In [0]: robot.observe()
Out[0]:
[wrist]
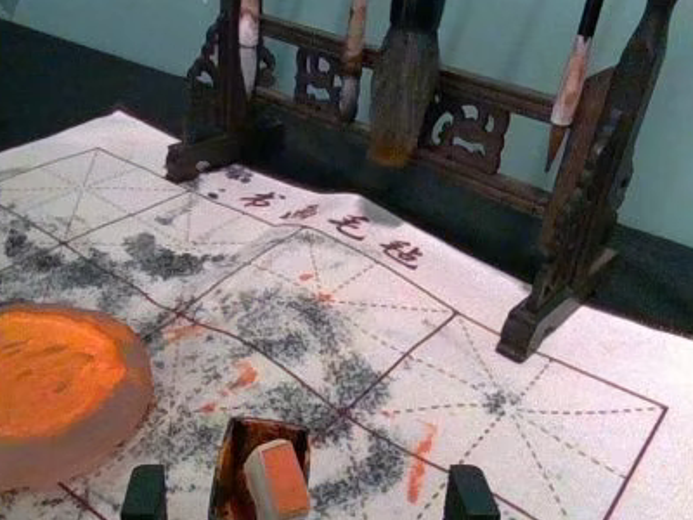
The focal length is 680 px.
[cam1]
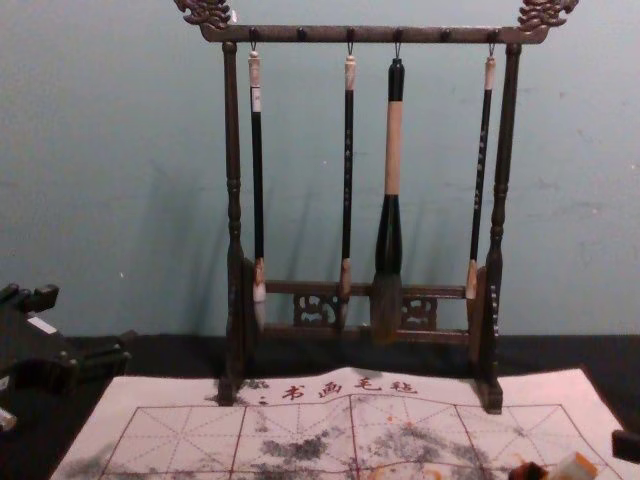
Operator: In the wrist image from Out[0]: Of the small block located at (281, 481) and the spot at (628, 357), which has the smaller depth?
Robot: the small block located at (281, 481)
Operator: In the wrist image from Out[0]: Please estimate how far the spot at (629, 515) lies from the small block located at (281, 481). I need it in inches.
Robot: roughly 5.7 in
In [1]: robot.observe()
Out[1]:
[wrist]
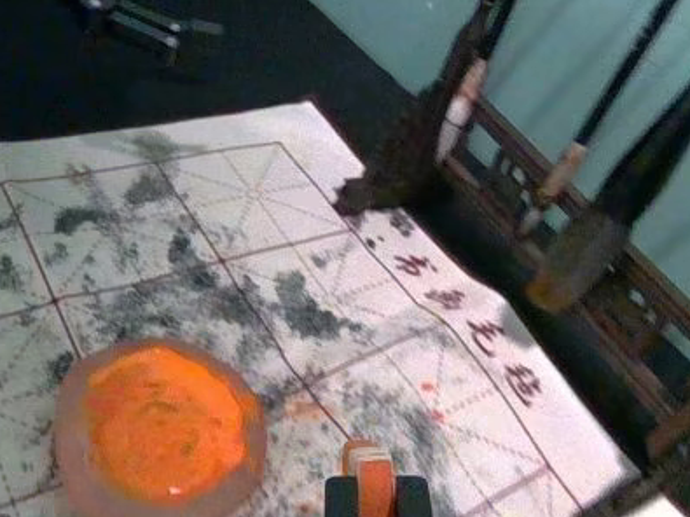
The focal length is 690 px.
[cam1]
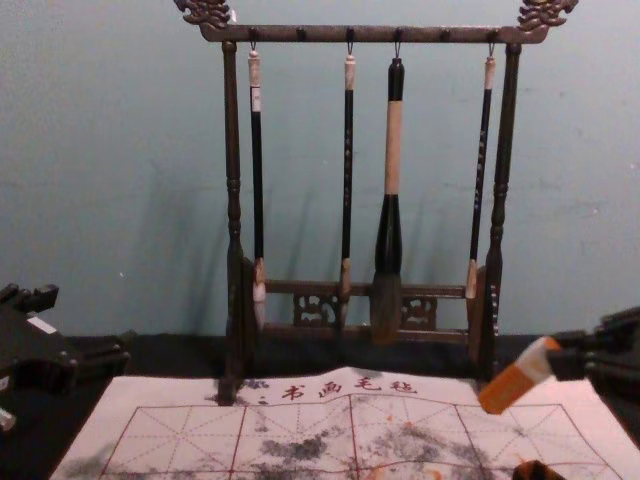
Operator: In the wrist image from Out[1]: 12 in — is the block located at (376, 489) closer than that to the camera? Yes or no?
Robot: yes
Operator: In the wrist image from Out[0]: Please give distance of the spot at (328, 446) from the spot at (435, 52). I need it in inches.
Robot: roughly 7.6 in
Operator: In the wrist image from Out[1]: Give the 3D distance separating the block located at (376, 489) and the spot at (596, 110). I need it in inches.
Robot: roughly 10.0 in
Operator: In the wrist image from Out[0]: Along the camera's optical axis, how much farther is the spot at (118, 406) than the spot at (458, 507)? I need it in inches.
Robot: roughly 3.9 in
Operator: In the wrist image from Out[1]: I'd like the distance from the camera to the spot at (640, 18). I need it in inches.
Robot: roughly 17.5 in
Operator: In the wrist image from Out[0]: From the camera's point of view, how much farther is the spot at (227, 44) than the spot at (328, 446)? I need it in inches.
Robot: roughly 6.3 in
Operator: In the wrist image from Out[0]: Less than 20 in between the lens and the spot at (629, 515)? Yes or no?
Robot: yes
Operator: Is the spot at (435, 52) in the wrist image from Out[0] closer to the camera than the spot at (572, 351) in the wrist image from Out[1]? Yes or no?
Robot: yes
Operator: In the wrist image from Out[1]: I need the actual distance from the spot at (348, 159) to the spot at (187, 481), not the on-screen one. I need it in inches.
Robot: roughly 11.5 in
